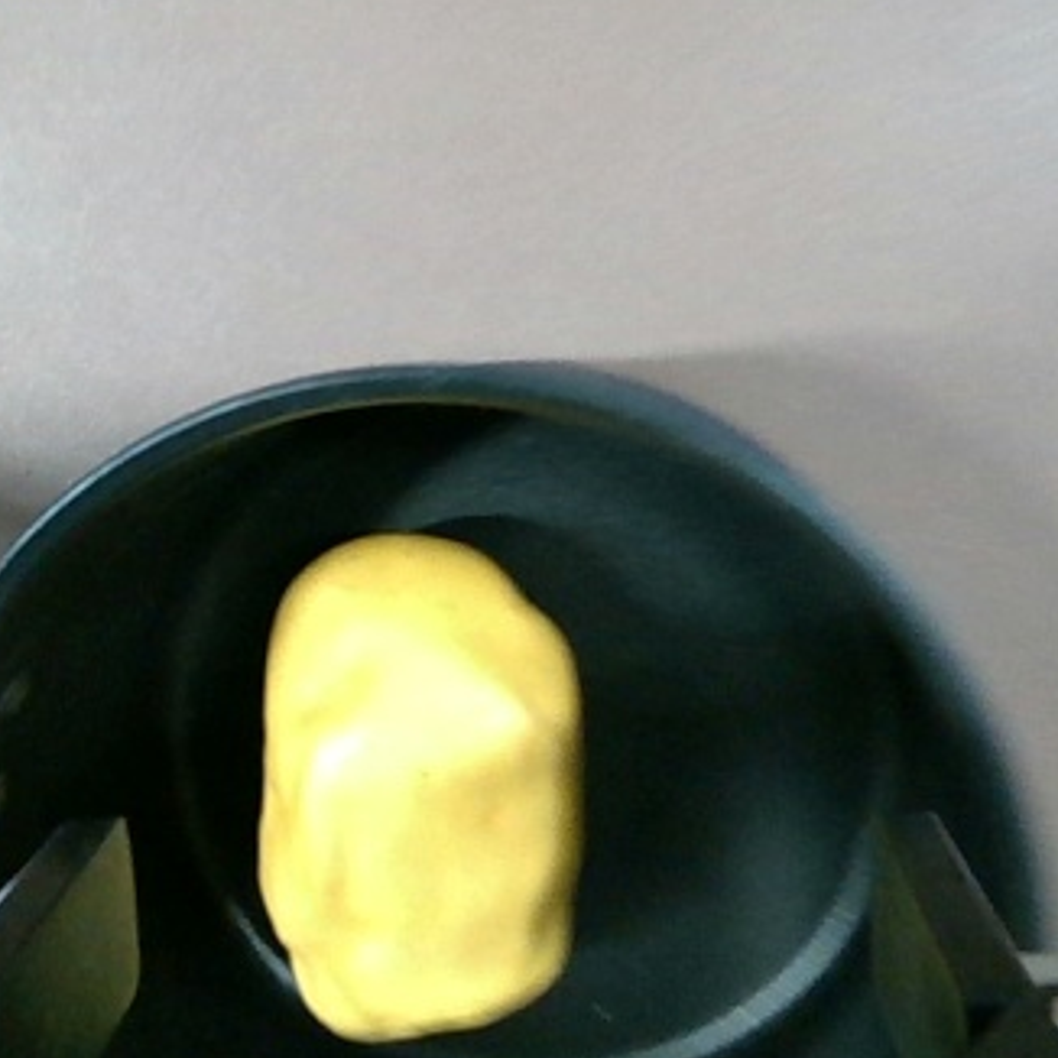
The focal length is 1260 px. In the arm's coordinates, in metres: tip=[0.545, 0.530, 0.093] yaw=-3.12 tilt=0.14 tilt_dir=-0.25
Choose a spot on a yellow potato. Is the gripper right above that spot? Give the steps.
Yellow potato: at (423, 835)
Where the gripper would land: (541, 746)
Offset right in the image ~ -0.017 m
Offset up in the image ~ -0.012 m
Image right, in the arm's axes = (cos(yaw), sin(yaw)) = (cos(-3.12), sin(-3.12)) = (-1.000, -0.022)
Image up, in the arm's axes = (-sin(yaw), cos(yaw)) = (0.022, -1.000)
Move = offset right * image right + offset up * image up = -0.017 * (-1.000, -0.022) + (-0.012) * (0.022, -1.000) = (0.017, 0.012) m
Target = tip + move = (0.545, 0.530) + (0.017, 0.012) = (0.562, 0.542) m
Length of the move = sqrt(0.017**2 + 0.012**2) = 0.021 m
Lined up (within 0.02 m)? 0.021 >= 0.02, so no
